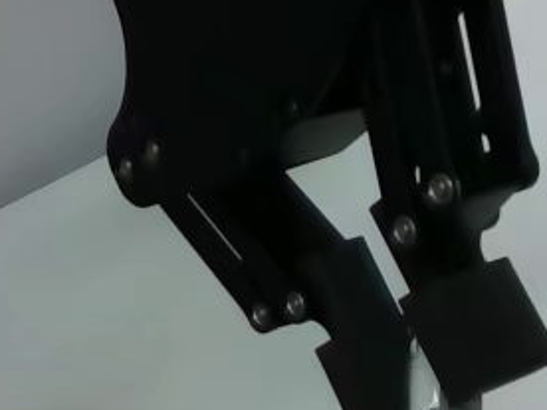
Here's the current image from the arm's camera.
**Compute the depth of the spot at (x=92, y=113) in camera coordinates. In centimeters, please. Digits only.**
78.6

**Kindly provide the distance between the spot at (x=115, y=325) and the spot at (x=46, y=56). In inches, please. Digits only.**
8.4

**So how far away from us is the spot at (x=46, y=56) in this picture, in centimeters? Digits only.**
75.8

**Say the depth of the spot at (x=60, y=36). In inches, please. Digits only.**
29.7

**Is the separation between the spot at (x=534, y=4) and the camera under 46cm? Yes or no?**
no

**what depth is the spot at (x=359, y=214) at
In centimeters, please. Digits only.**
61.2

